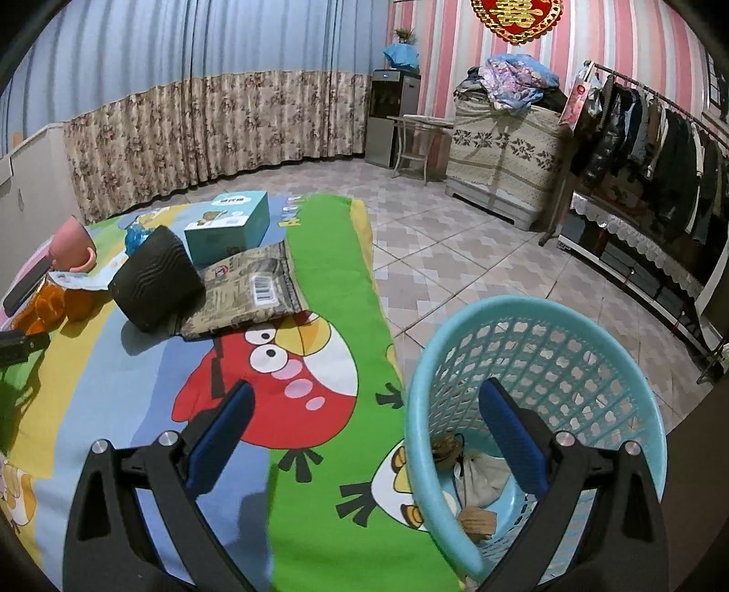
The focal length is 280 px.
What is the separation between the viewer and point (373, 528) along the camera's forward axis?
0.344 ft

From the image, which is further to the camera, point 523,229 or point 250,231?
point 523,229

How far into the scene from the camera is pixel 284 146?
2268mm

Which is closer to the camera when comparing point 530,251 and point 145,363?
point 145,363

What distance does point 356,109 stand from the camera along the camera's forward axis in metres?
2.397

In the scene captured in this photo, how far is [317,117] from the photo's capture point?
2.252m

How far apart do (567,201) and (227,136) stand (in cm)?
267.7

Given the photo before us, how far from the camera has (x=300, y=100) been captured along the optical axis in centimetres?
205.1

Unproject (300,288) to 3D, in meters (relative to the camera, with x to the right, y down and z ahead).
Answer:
(-0.058, -0.009, 0.247)

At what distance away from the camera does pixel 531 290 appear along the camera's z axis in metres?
1.129

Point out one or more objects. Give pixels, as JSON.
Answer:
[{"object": "blue mesh basket", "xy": [569, 359]}]

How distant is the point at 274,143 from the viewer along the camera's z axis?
2.188 m

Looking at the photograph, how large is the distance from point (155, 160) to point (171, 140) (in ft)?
0.663

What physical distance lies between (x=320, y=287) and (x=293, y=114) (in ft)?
8.453

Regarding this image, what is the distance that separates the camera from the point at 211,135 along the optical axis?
1.751m

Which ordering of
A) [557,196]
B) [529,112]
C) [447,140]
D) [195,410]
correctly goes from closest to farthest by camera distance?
[195,410]
[529,112]
[557,196]
[447,140]

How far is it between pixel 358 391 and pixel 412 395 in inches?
1.51

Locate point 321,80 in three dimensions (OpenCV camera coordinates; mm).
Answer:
(-407, -2038, 2017)
